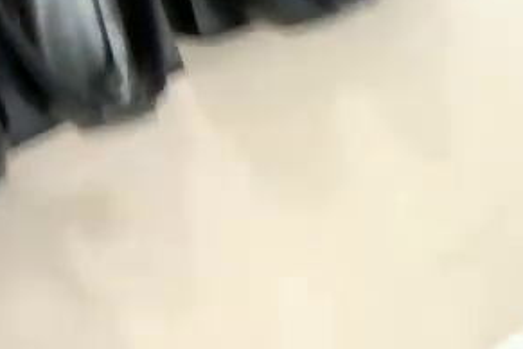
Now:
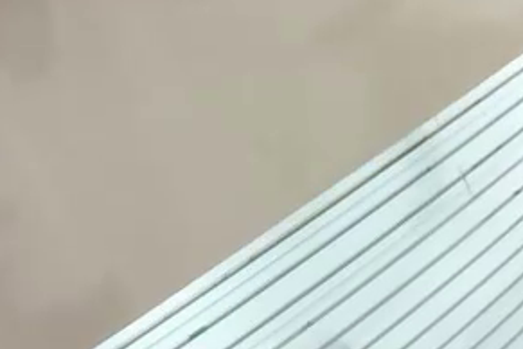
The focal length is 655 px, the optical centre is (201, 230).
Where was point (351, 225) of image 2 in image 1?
out of view
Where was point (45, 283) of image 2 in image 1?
out of view
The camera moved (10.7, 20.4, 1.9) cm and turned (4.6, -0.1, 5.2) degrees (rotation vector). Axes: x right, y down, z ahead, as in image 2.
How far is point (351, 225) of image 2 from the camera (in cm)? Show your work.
Same point in image 1: out of view, so can't triangulate
Depth by eye ≈ 66.5 cm
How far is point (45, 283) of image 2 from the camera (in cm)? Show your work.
Same point in image 1: out of view, so can't triangulate
Depth by eye ≈ 44.4 cm
